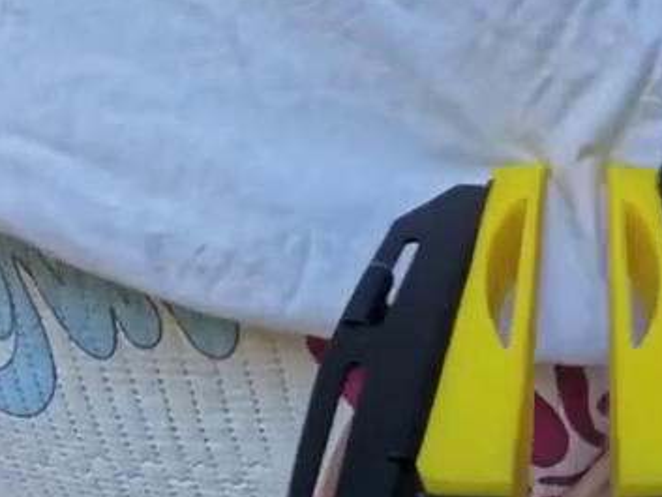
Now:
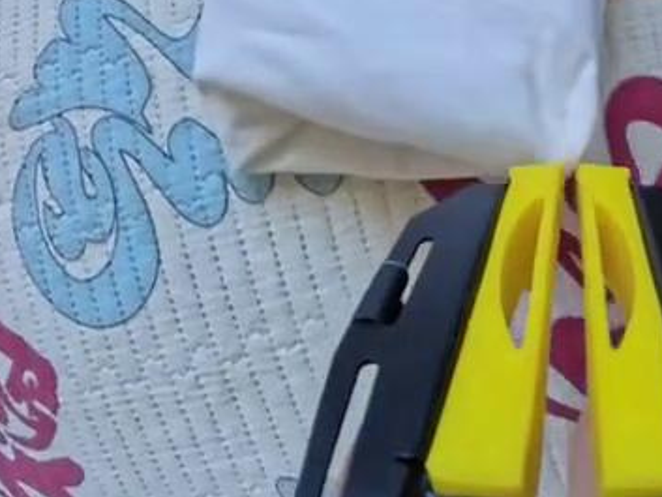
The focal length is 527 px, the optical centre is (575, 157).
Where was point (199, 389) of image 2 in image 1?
[99, 488]
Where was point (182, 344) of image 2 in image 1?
[81, 450]
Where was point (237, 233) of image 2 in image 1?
[127, 372]
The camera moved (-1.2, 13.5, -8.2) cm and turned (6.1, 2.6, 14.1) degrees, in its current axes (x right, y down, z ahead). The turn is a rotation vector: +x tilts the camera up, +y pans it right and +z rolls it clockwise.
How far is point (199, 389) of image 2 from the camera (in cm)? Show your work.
Match in image 1: (99, 488)
Lens distortion: too large to triangulate
Estimated depth ≈ 23.0 cm
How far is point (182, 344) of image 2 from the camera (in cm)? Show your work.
Match in image 1: (81, 450)
Lens distortion: too large to triangulate
Estimated depth ≈ 22.9 cm
